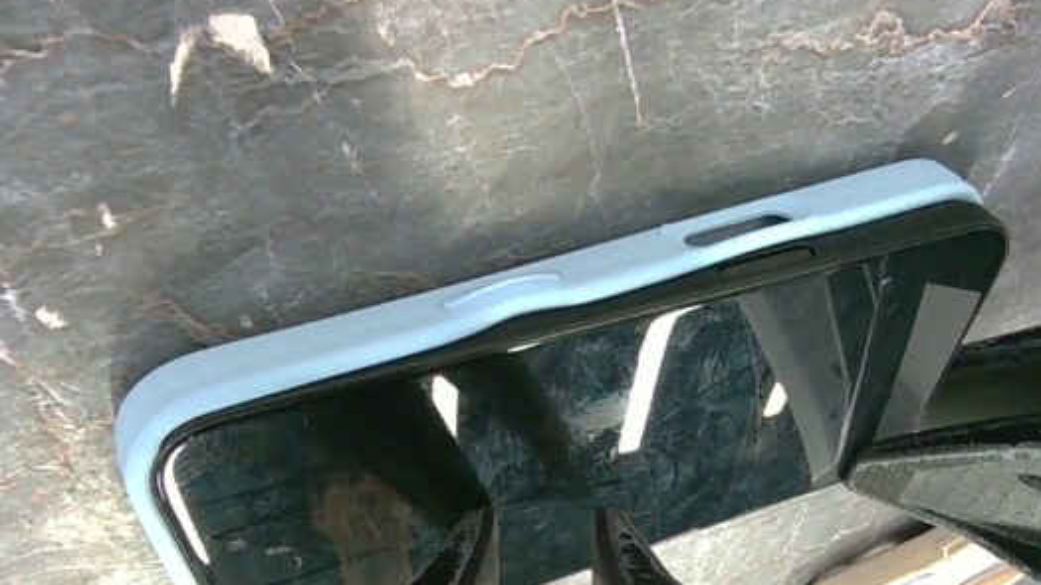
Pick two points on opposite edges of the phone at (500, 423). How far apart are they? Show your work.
Actual size ≈ 14.7 cm
Edge pixels: (151, 540), (1003, 256)
Apparent size = √((1003 − 151)² + (540 − 256)²) = 898 px
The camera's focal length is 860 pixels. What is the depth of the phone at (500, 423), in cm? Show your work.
Depth = focal length × actual size / apparent size = 860 × 14.7 / 898 = 14.1 cm
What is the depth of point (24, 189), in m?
0.09
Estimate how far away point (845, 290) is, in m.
0.14
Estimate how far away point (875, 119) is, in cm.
14.2
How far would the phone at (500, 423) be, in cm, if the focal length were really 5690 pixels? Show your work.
Depth = focal length × actual size / apparent size = 5690 × 14.7 / 898 = 93.1 cm
